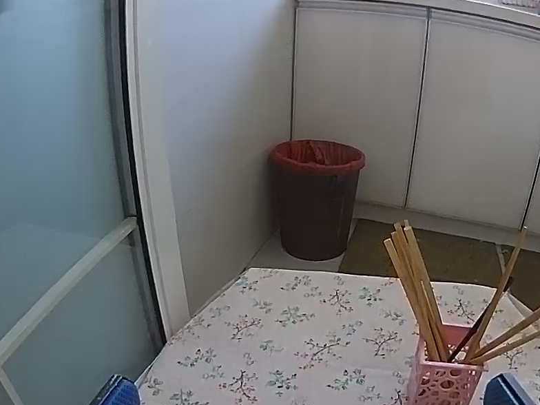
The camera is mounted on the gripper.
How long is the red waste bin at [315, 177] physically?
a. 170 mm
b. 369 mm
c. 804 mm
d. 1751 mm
b.

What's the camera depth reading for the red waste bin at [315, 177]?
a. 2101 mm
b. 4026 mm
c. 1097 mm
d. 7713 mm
c.

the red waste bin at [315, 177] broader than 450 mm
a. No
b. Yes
a.

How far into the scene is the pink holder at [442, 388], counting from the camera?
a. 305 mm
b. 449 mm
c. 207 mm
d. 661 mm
b.

